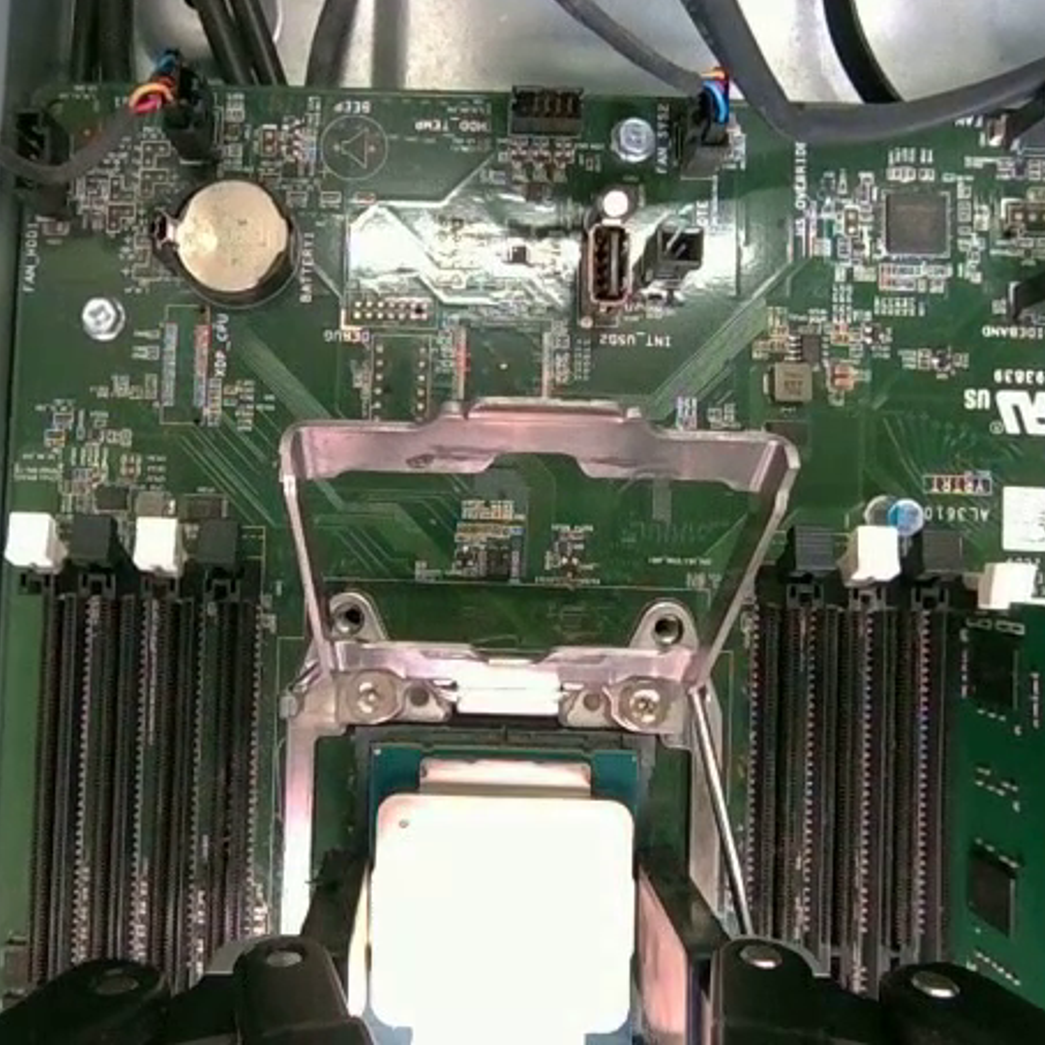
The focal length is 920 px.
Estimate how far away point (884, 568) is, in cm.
14.4
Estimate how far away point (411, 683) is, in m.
0.16
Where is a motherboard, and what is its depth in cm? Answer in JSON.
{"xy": [946, 312], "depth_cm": 16.4}
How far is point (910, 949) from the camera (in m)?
0.15
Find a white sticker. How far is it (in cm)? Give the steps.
Pixel: (1039, 515)
Edge pixels: (1038, 487), (1038, 552)
Apparent span = 552 - 487 = 65 px
Real span ≈ 1.2 cm
Distance = focal length × real span / apparent span = 920 × 1.2 / 65 = 17.0 cm
